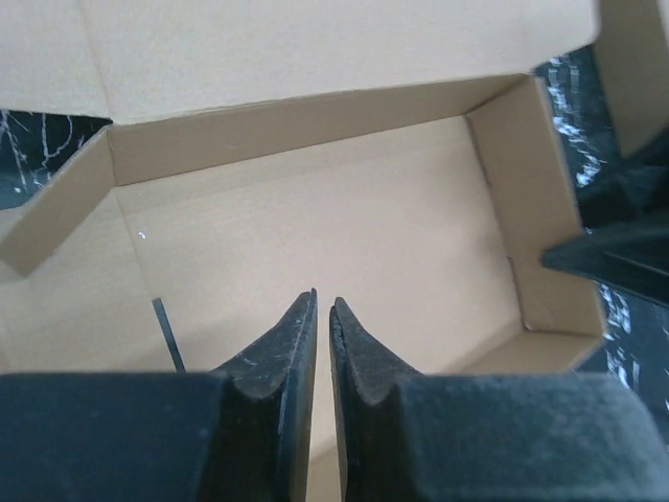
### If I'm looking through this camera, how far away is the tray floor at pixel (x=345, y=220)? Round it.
about 26cm

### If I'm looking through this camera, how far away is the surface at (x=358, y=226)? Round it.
about 27cm

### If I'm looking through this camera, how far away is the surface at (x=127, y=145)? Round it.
about 17cm

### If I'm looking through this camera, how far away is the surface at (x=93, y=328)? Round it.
about 20cm

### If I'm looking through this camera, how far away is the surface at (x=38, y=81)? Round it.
about 15cm

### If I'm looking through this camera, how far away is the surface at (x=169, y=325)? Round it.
about 21cm

